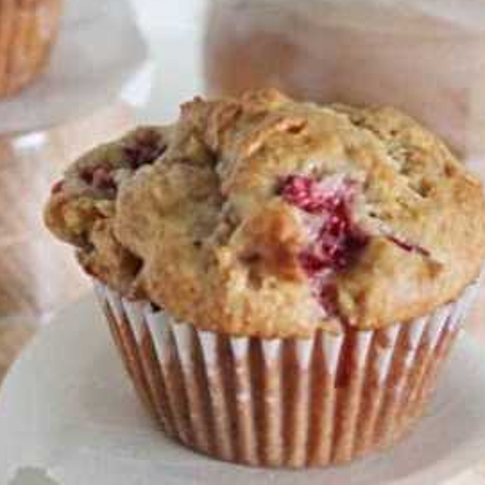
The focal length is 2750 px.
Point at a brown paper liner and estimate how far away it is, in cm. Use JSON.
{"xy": [281, 383], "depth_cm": 50.3}
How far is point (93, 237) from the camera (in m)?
0.51
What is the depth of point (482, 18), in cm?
61.8
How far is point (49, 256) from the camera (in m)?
0.61
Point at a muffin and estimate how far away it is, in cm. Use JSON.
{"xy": [278, 271], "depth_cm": 48.5}
